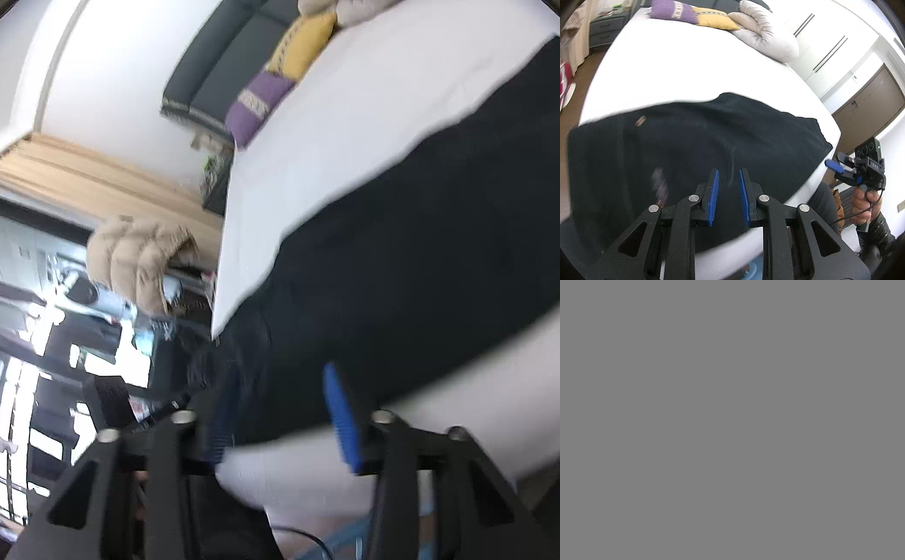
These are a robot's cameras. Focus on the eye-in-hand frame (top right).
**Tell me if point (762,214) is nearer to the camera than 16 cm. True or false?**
True.

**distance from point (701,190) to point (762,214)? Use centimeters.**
Approximately 4 cm.

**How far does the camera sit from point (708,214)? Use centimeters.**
Estimated at 7 cm.

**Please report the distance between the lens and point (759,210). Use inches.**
3 in or so.

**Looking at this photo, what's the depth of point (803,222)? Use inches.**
Around 2 in.

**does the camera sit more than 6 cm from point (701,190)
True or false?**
True.

